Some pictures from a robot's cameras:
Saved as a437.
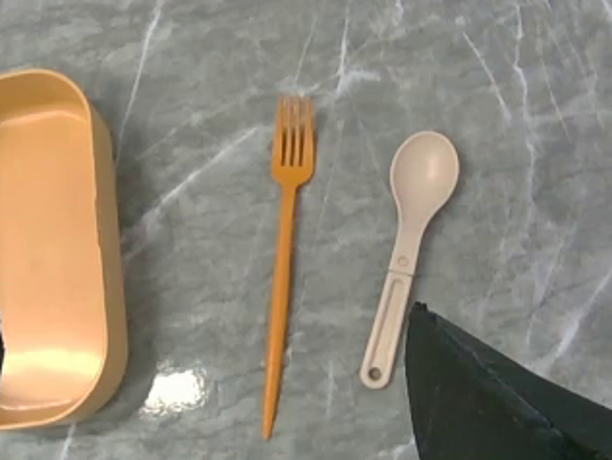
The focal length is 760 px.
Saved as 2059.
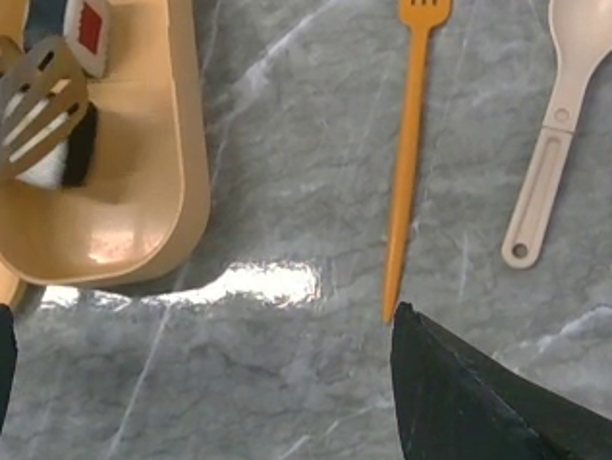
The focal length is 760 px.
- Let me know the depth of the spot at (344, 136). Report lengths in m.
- 0.352 meters
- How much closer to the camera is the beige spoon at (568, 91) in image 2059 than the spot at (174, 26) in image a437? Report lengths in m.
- 0.125 meters
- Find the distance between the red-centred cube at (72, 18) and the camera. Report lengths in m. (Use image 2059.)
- 0.341 meters
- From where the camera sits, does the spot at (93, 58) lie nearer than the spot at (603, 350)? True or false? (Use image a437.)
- false
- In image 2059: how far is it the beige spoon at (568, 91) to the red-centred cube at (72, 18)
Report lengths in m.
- 0.219 meters
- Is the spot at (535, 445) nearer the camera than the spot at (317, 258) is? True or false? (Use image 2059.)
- true
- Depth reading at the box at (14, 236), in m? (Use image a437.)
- 0.415 meters
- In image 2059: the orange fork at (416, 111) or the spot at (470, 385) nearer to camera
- the spot at (470, 385)
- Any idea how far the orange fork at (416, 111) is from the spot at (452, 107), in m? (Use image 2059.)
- 0.017 meters
